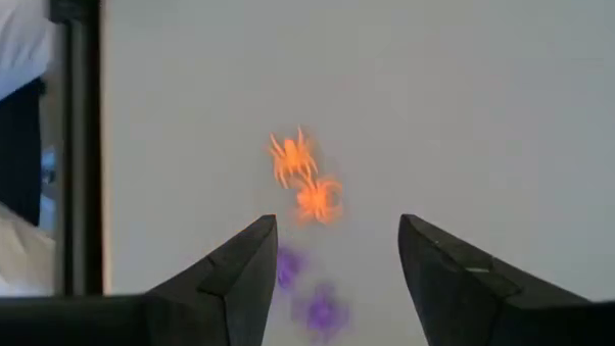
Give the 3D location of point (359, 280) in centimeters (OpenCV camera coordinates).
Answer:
(2.9, 6.1, 18.8)

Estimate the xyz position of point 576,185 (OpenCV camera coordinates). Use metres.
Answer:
(0.151, 0.007, 0.183)

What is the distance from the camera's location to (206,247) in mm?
196

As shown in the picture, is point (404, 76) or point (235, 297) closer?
point (235, 297)

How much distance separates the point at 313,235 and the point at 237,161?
0.205 ft

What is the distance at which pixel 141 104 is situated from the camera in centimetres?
20.7

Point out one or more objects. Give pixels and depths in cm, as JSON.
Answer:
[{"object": "grey desk", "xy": [442, 95], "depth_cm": 19.3}]

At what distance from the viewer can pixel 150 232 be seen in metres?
0.199

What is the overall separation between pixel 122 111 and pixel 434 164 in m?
0.193

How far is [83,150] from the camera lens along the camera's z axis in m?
0.202

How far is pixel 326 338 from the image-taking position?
7.34 inches

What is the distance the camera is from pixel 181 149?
20.2 centimetres

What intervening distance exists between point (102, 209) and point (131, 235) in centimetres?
2.4

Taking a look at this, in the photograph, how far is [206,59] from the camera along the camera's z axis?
0.206 m

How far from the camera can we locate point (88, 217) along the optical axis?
199 mm

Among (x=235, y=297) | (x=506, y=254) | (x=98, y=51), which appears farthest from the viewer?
(x=98, y=51)

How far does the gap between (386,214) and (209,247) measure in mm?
105
